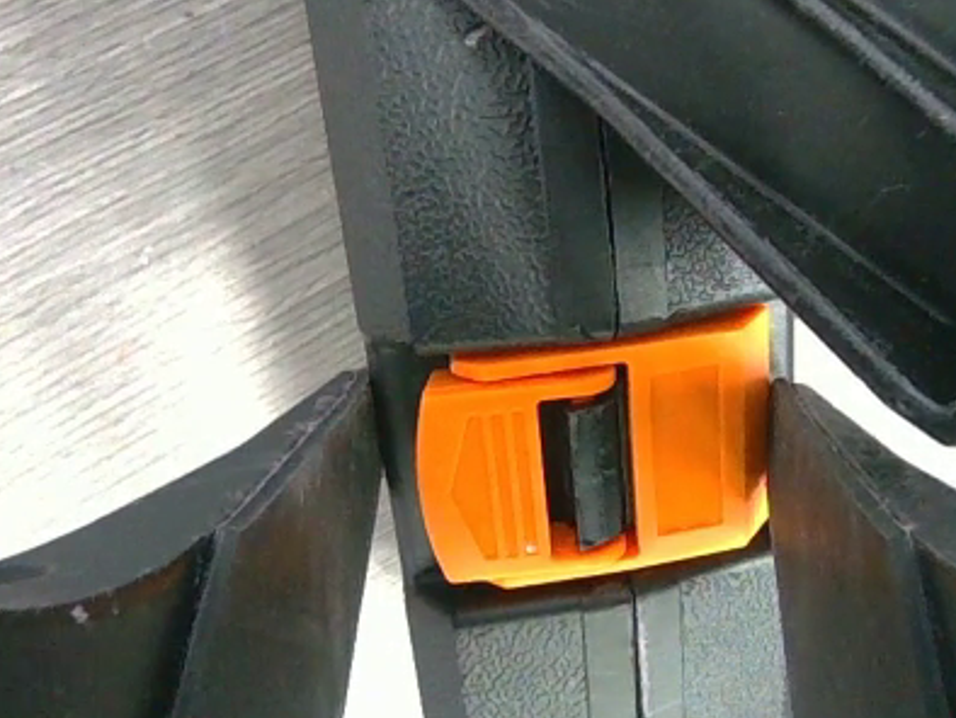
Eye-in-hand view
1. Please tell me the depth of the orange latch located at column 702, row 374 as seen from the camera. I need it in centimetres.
13.1 centimetres
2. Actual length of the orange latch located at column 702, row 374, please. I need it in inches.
2.0 inches
